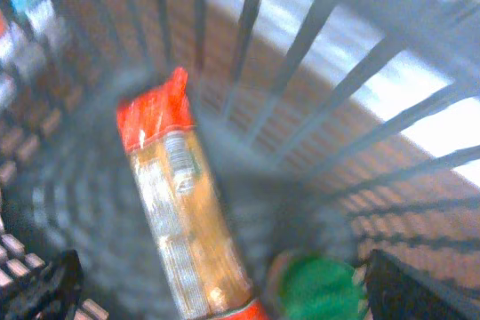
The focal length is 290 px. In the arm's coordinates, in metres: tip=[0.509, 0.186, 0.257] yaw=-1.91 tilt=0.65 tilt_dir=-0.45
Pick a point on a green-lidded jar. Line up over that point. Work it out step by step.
Green-lidded jar: pixel (316, 292)
Where the gripper would land: (211, 237)
Gap right in the image ≈ 0.086 m
Gap up in the image ≈ -0.042 m
Image right, in the arm's axes = (cos(yaw), sin(yaw)) = (cos(-1.91), sin(-1.91)) = (-0.333, -0.943)
Image up, in the arm's axes = (-sin(yaw), cos(yaw)) = (0.943, -0.333)
Move = gap right * image right + gap up * image up = 0.086 * (-0.333, -0.943) + (-0.042) * (0.943, -0.333) = (-0.068, -0.067) m
New position = tip + move = (0.509, 0.186) + (-0.068, -0.067) = (0.441, 0.119) m
Distance to move = sqrt((-0.068)^2 + (-0.067)^2) = 0.095 m
Lined up already (within 0.02 m)? 0.095 >= 0.02, so no
